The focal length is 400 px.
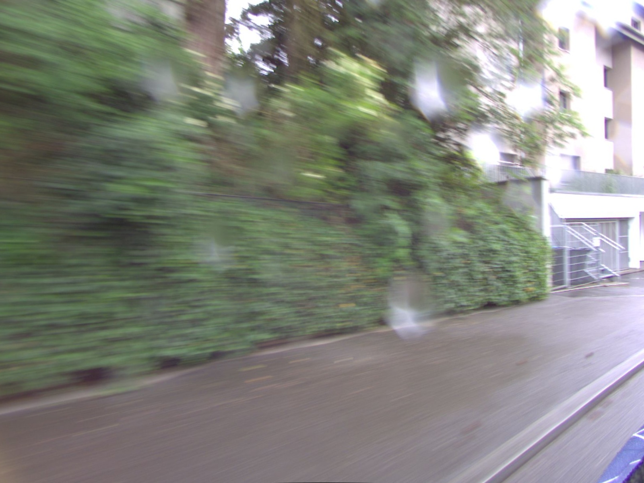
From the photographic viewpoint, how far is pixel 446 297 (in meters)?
6.64

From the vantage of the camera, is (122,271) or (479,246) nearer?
(122,271)

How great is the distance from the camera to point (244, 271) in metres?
4.42

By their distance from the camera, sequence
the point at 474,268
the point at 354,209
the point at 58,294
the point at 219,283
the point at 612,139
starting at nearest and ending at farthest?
the point at 58,294 < the point at 219,283 < the point at 354,209 < the point at 474,268 < the point at 612,139

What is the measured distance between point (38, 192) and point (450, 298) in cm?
584

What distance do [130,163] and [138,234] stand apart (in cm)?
75

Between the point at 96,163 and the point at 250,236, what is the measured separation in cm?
170

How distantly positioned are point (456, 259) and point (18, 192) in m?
6.10

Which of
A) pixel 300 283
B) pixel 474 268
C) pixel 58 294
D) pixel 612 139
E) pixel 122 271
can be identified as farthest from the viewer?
pixel 612 139

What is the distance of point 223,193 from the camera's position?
18.5 ft

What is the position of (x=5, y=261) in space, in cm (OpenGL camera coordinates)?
(-245, -15, -311)

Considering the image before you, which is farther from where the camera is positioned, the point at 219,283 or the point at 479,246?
the point at 479,246

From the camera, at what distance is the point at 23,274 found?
10.4 ft

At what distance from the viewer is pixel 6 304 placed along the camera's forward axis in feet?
9.74

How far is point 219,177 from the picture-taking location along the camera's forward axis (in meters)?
5.99

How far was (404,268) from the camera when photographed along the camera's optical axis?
6215mm

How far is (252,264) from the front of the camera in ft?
14.5

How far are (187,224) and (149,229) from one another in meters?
0.54

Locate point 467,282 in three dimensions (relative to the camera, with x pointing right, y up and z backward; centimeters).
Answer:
(257, -69, -704)

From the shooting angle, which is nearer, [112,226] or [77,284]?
[77,284]

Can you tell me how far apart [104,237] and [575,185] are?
17009mm

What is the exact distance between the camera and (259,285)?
14.8ft

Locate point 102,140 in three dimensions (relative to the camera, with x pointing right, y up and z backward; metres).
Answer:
(-1.91, 0.85, -3.50)
